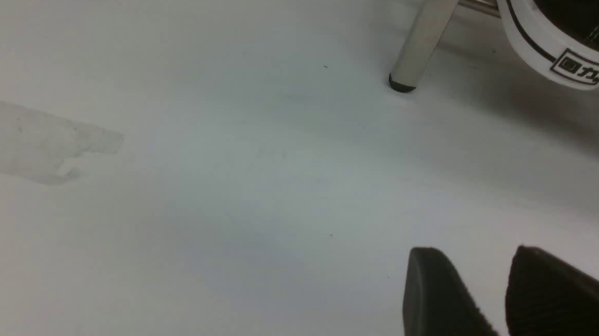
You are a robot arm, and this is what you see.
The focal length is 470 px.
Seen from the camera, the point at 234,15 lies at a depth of 0.392 m.
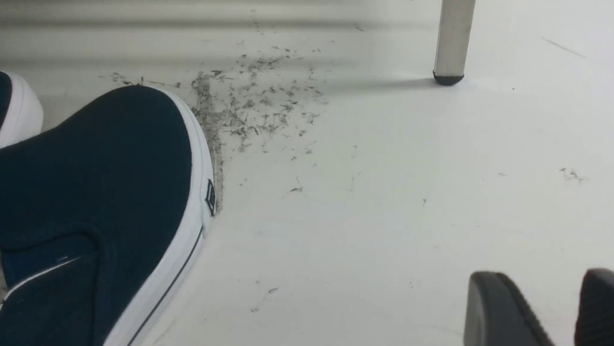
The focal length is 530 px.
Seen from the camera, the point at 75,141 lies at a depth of 0.260 m.
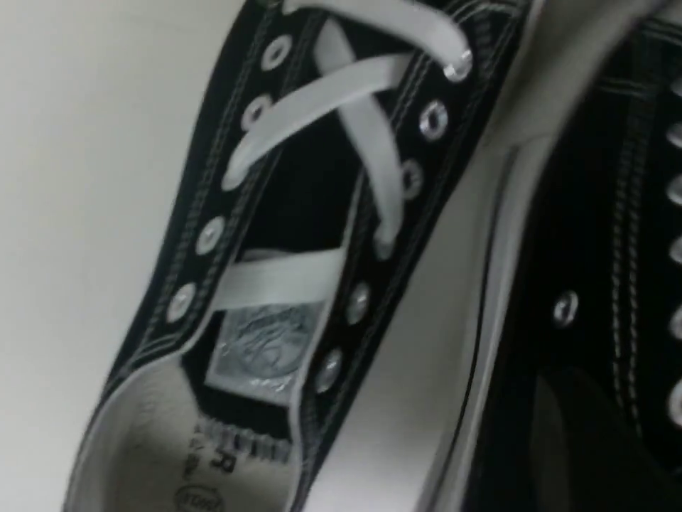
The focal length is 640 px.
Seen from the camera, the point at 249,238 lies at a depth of 0.156 m.
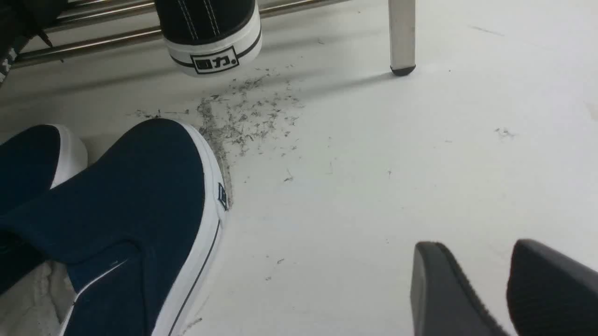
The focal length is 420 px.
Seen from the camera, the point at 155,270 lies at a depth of 0.229 m.
